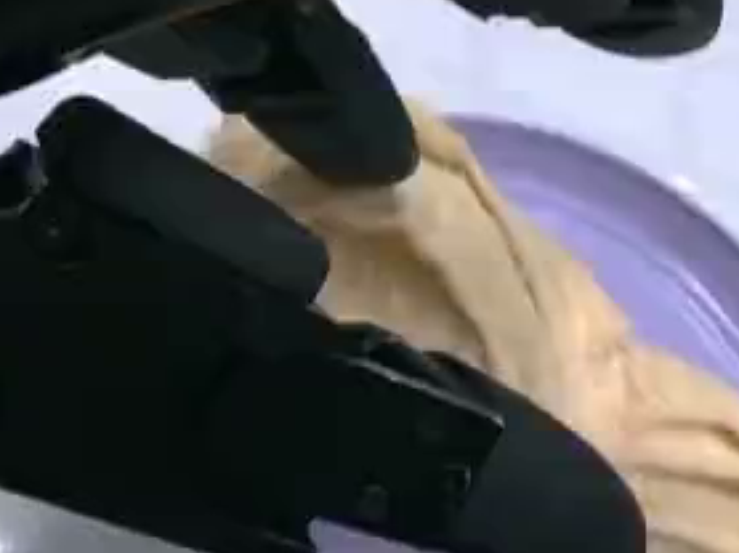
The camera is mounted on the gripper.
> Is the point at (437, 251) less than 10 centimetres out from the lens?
no
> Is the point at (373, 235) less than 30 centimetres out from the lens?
yes
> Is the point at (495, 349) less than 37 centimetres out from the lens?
yes
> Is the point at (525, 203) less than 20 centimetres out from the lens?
no
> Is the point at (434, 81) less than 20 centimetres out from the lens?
no
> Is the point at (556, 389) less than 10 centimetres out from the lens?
no
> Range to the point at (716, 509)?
22.9 centimetres
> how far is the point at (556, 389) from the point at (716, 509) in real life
4.5 centimetres
